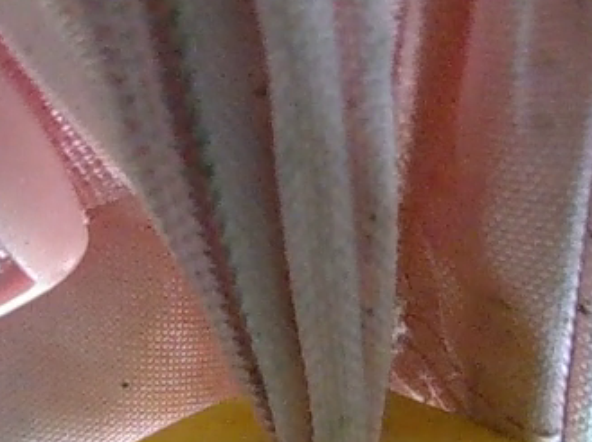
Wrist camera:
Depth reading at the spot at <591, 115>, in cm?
Somewhere near 6.7cm.

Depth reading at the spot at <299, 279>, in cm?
Somewhere near 6.4cm.

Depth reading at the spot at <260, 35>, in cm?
Somewhere near 5.5cm.

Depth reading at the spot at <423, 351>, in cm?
Somewhere near 8.7cm.

